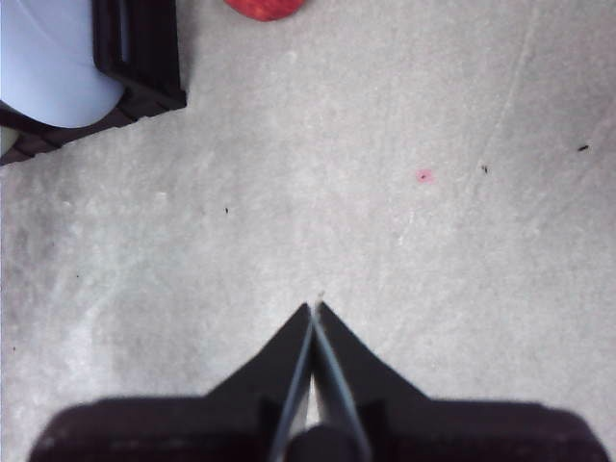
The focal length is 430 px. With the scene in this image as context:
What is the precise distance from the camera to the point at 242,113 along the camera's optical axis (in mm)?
359

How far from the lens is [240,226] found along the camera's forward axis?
352mm

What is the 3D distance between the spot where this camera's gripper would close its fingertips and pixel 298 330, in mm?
26

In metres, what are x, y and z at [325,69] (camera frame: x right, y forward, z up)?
(0.008, 0.329, 0.121)

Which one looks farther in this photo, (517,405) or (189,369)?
(189,369)

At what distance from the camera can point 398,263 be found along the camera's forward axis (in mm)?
295

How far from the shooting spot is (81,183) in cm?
43.8

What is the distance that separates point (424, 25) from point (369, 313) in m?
0.202

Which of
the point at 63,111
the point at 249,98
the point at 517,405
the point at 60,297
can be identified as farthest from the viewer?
the point at 60,297

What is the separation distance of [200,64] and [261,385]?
1.171 feet

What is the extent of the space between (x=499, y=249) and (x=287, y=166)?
0.164m

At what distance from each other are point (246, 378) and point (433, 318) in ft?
0.718

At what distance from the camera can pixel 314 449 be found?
2.69 inches

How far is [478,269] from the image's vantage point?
0.896 feet

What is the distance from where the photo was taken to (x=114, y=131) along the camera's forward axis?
16.62 inches

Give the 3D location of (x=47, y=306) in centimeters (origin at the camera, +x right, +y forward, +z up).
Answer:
(-27.6, 44.9, -7.9)

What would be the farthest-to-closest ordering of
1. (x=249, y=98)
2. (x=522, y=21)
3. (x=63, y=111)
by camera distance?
1. (x=249, y=98)
2. (x=63, y=111)
3. (x=522, y=21)

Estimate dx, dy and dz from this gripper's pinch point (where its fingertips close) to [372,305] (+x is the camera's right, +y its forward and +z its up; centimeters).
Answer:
(3.9, 16.7, -2.7)

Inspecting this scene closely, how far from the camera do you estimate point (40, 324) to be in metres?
0.452

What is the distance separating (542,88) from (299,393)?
251 millimetres

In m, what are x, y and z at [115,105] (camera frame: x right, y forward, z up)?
(-0.165, 0.360, 0.103)

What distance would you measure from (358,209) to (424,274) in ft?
0.213

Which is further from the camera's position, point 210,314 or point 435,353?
point 210,314

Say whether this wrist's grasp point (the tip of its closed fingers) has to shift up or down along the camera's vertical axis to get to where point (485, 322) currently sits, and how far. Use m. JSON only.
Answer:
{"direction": "down", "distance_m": 0.032}

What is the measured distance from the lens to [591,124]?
0.252m

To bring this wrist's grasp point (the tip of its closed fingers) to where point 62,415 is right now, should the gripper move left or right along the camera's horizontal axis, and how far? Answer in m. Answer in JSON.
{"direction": "left", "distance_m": 0.032}

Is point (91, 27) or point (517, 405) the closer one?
point (517, 405)
